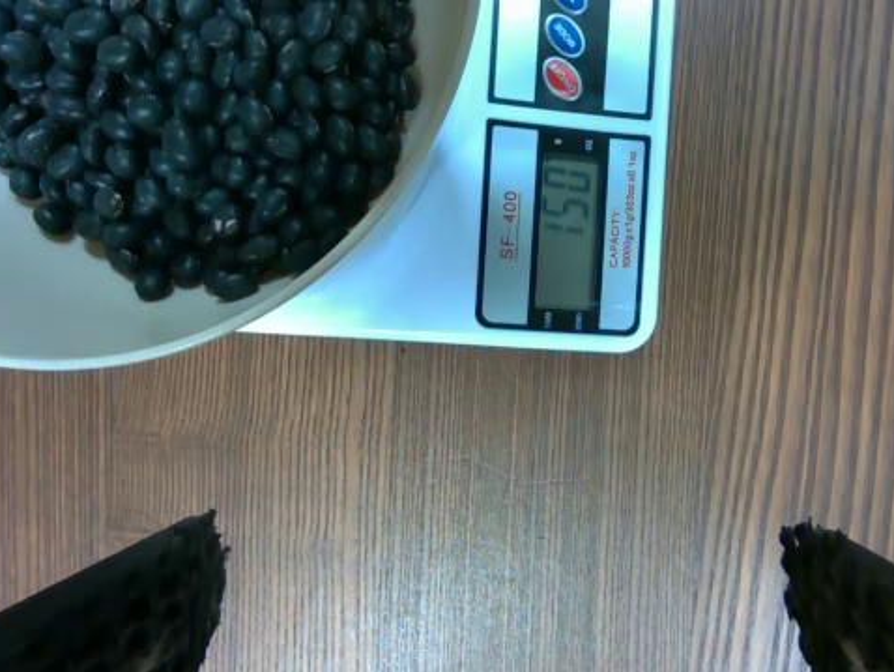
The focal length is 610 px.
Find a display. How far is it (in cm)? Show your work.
Pixel: (565, 277)
Edges: (563, 309), (571, 156)
Size in pixels = sqrt((571 - 563)**2 + (309 - 156)**2) = 153 px
Actual size ~ 5.1 cm
Depth = focal length * actual size / size in pixels = 610 * 5.1 / 153 = 20.3 cm
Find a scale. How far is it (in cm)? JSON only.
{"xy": [511, 264], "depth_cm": 19.9}
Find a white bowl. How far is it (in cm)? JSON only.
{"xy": [28, 307], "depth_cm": 14.5}
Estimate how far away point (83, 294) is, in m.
0.160
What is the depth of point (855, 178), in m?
0.222
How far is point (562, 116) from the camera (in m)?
0.200
